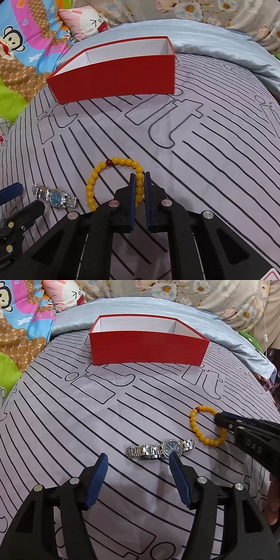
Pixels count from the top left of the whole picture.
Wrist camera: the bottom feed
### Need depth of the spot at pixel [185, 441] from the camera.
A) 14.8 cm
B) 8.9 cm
A) 14.8 cm

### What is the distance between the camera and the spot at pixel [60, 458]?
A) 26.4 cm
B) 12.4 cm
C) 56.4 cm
B) 12.4 cm

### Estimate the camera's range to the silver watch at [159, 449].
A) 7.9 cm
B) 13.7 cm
B) 13.7 cm

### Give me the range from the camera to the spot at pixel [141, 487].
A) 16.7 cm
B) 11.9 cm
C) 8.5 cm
B) 11.9 cm

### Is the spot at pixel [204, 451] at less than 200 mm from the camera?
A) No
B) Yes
B) Yes

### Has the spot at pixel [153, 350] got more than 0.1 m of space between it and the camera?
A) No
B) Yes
B) Yes

